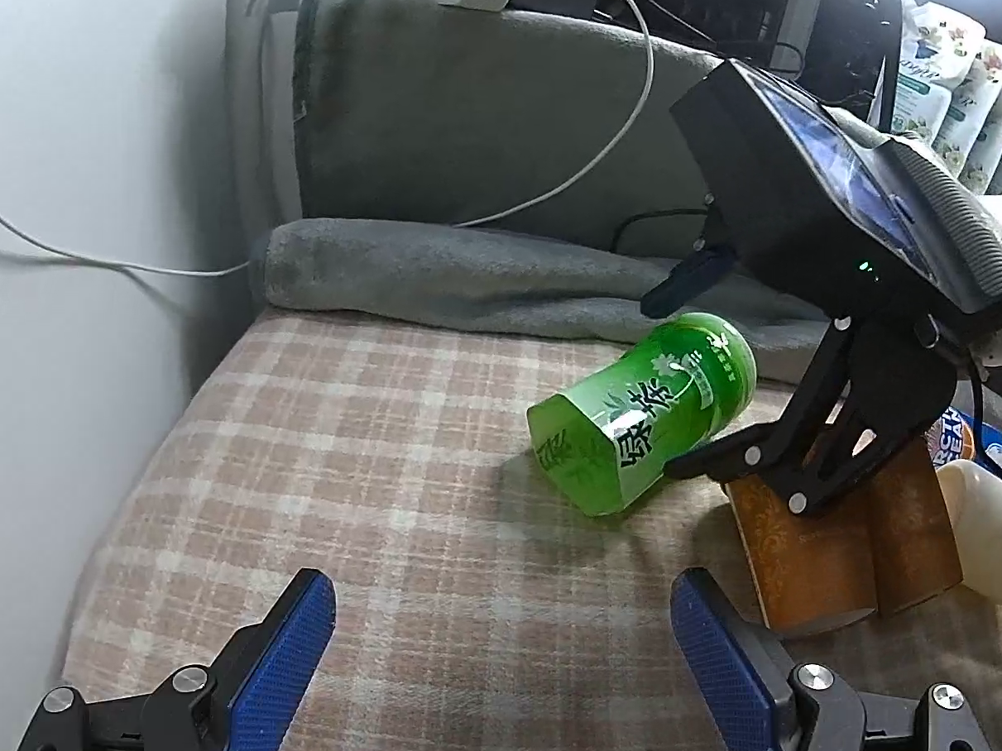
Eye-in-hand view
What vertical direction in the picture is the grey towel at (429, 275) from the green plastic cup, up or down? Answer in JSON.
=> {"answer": "up"}
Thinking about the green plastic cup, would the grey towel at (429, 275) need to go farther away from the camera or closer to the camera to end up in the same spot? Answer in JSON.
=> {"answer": "closer"}
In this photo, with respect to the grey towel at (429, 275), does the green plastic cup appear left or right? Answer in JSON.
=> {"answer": "right"}
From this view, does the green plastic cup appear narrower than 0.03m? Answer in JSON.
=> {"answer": false}
